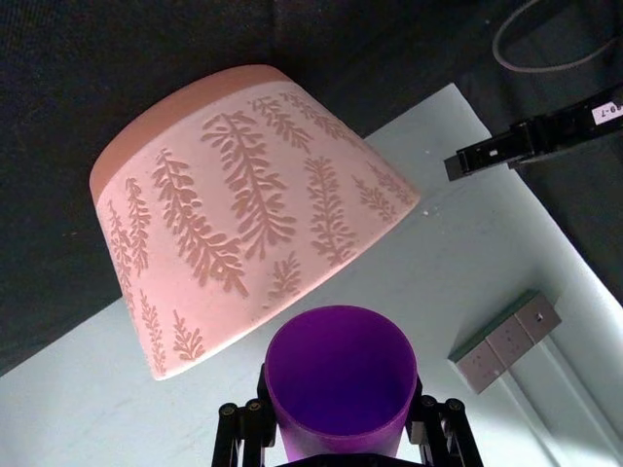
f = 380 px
How wide must the gripper open to fit around the pale pink bowl located at (x=235, y=224)? Approximately 98 millimeters.
Give the depth of the cup located at (x=340, y=380) relative to the camera. Approximately 166 millimeters.
How far away from the viewer does the pale pink bowl located at (x=235, y=224) sit? About 111 millimeters from the camera.
how far between the cup located at (x=340, y=380) and the pale pink bowl located at (x=235, y=224) Approximately 93 millimeters.
